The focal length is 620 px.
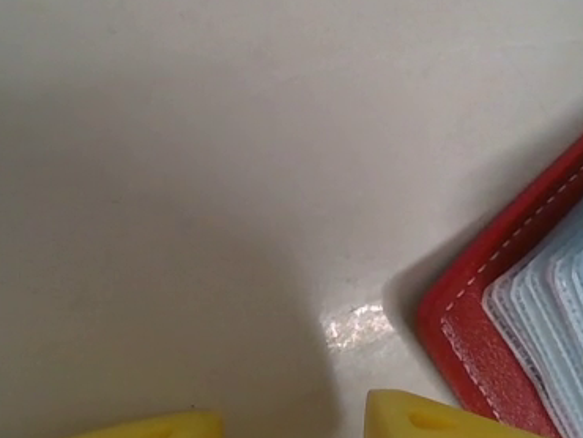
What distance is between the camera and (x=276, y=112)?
79 mm

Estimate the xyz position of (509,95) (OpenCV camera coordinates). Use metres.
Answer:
(0.033, -0.019, 0.093)

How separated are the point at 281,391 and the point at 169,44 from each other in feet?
0.160

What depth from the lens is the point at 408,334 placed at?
3.72 inches

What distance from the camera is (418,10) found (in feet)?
0.276

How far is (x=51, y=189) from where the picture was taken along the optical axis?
7.0cm

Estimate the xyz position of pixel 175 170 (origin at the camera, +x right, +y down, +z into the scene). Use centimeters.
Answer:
(-1.4, -0.6, 7.5)

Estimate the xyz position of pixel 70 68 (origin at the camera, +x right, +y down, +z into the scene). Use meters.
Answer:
(-0.025, -0.017, 0.068)

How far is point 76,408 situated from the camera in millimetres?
76

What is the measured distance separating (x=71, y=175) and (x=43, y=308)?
16mm

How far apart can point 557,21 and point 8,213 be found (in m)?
0.082

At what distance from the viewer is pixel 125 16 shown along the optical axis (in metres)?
0.069

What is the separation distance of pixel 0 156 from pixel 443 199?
0.197 ft

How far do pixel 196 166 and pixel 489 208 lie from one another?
4.7 centimetres

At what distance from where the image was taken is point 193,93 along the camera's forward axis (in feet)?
0.242

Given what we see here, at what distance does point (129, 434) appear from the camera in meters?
0.077

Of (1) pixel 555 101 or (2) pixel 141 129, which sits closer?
(2) pixel 141 129

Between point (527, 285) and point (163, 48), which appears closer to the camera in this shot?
point (163, 48)

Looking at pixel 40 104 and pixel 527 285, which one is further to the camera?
pixel 527 285

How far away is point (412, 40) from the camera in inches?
3.33

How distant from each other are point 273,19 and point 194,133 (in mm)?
17
